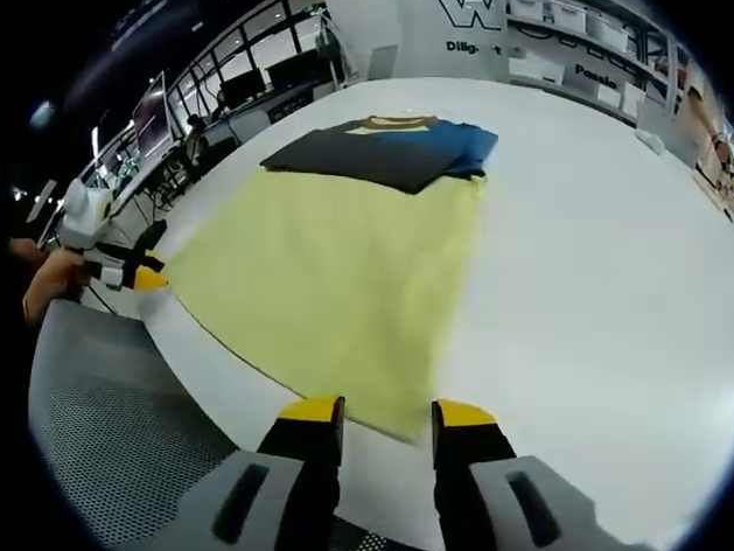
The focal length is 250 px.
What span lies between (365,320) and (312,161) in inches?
10.29

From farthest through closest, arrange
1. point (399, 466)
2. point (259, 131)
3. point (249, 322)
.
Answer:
point (259, 131)
point (249, 322)
point (399, 466)

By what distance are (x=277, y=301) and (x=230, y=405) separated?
0.286ft

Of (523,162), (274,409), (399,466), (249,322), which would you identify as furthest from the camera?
(523,162)

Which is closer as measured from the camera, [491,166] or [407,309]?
[407,309]

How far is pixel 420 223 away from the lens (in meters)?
0.194

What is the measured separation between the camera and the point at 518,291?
0.462ft

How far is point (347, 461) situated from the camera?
0.339 feet

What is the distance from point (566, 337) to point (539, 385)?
0.038m

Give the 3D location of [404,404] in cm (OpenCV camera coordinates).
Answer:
(1.9, 6.8, 11.7)

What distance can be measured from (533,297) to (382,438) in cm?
12.8

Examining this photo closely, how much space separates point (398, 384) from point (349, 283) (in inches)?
3.10

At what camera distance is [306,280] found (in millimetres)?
185

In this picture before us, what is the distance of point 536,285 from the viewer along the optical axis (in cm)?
13.9

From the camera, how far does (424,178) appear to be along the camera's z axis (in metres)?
0.233

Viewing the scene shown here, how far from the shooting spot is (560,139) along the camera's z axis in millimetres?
273

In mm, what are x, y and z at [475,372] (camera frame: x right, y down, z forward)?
(59, 53, 118)

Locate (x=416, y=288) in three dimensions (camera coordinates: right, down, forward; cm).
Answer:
(3.2, 0.9, 15.8)

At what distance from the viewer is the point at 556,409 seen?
90 millimetres

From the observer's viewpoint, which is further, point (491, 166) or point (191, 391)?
point (491, 166)

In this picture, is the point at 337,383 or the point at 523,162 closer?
the point at 337,383

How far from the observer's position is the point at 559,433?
0.081 m

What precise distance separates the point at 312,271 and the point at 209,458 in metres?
0.169
